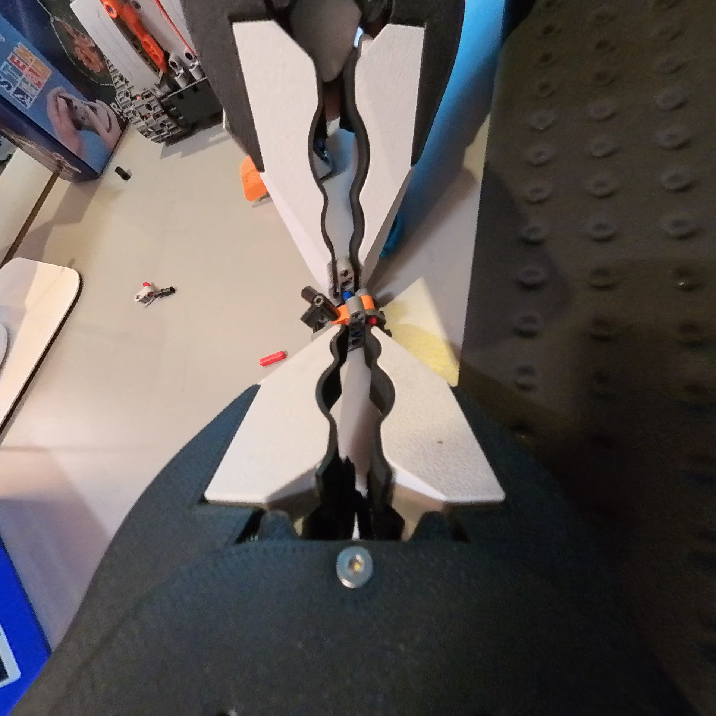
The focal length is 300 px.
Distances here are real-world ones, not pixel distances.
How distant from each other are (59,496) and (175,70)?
33.9cm

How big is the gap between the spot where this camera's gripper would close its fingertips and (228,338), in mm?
98

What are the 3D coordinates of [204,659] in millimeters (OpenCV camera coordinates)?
(-21, 40, 40)

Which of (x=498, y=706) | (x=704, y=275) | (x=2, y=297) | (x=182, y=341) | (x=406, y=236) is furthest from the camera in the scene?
(x=2, y=297)

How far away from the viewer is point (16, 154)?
45.3cm

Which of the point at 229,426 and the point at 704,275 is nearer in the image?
the point at 229,426

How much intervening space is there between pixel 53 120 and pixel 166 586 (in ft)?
1.477

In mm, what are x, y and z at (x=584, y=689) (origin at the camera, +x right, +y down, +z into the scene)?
(28, 42, 38)

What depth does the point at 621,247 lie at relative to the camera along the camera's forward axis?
0.117m

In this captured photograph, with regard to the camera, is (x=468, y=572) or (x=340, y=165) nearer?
(x=468, y=572)

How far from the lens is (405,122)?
0.118m

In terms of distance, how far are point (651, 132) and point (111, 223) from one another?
0.404 meters

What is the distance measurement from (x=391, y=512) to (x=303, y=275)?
14.5 cm

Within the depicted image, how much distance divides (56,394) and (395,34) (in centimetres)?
32.1

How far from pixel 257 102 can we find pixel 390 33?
0.168 ft

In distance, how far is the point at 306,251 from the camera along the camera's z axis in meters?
0.143

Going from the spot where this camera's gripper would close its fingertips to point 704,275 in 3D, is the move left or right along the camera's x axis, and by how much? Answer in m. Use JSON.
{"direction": "right", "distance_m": 0.122}

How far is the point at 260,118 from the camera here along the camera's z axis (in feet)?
0.359

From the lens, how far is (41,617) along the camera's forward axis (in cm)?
17.8

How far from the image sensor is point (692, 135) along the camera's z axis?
121 mm

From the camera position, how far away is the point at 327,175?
215 millimetres

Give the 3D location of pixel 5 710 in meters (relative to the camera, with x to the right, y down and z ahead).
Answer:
(-0.162, 0.162, 0.138)

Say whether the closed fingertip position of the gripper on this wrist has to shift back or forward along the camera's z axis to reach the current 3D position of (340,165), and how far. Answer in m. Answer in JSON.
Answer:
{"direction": "forward", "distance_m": 0.062}

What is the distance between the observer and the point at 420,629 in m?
0.043

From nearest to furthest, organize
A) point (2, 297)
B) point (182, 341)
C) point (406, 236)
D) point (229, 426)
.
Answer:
point (229, 426), point (406, 236), point (182, 341), point (2, 297)

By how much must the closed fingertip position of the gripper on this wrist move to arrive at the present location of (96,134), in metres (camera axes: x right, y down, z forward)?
(-0.284, -0.227, 0.174)
